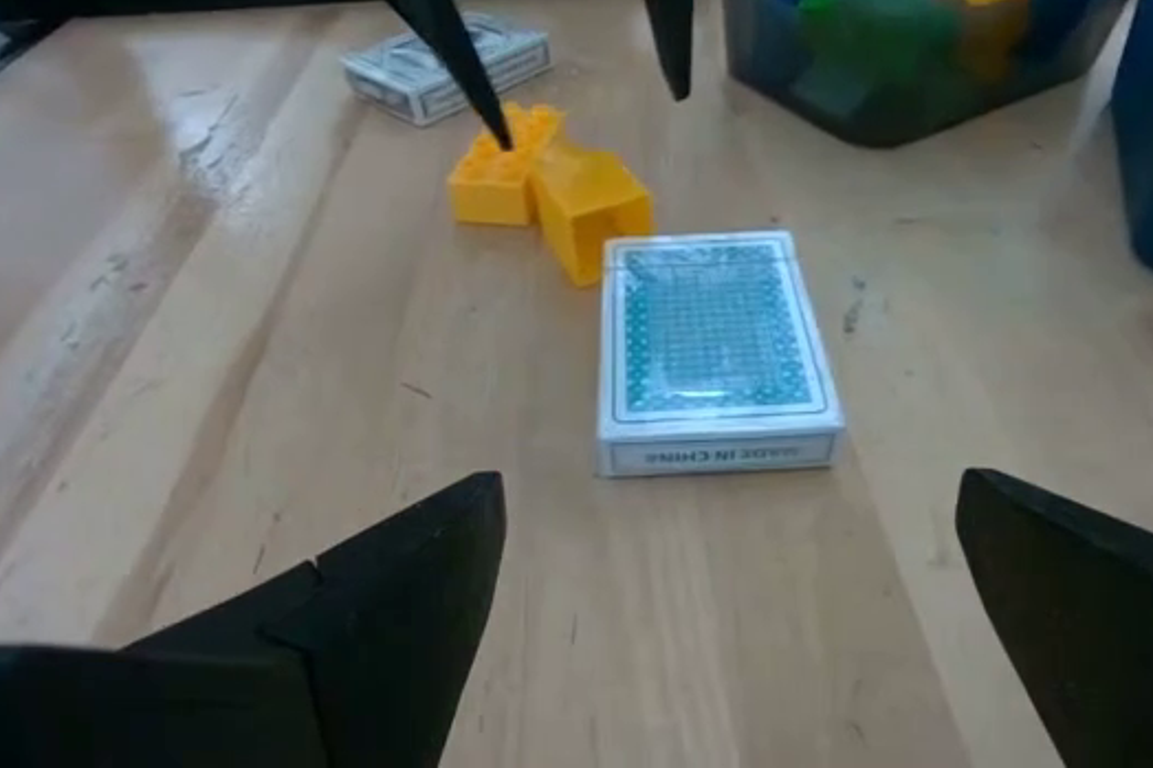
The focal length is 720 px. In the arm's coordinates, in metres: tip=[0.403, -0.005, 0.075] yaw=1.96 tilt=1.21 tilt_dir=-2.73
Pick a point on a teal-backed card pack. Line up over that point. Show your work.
Teal-backed card pack: pixel (718, 397)
Going straight down, the gripper lands at: (725, 711)
Error right in the image ≈ 0.003 m
Error up in the image ≈ 0.076 m
Image right, in the arm's axes = (cos(yaw), sin(yaw)) = (cos(1.96), sin(1.96)) = (-0.379, 0.925)
Image up, in the arm's axes = (-sin(yaw), cos(yaw)) = (-0.925, -0.379)
Move = error right * image right + error up * image up = 0.003 * (-0.379, 0.925) + 0.076 * (-0.925, -0.379) = (-0.071, -0.026) m
New position = tip + move = (0.403, -0.005) + (-0.071, -0.026) = (0.332, -0.031) m
Distance to move = sqrt((-0.071)^2 + (-0.026)^2) = 0.076 m
Lined up already (within 0.02 m)? 0.076 >= 0.02, so no
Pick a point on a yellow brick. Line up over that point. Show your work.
Yellow brick: pixel (489, 194)
Going straight down, the gripper lands at: (725, 711)
Error right in the image ≈ -0.081 m
Error up in the image ≈ 0.191 m
Image right, in the arm's axes = (cos(yaw), sin(yaw)) = (cos(1.96), sin(1.96)) = (-0.379, 0.925)
Image up, in the arm's axes = (-sin(yaw), cos(yaw)) = (-0.925, -0.379)
Move = error right * image right + error up * image up = -0.081 * (-0.379, 0.925) + 0.191 * (-0.925, -0.379) = (-0.146, -0.147) m
New position = tip + move = (0.403, -0.005) + (-0.146, -0.147) = (0.257, -0.152) m
Distance to move = sqrt((-0.146)^2 + (-0.147)^2) = 0.207 m
Lined up already (within 0.02 m)? 0.207 >= 0.02, so no
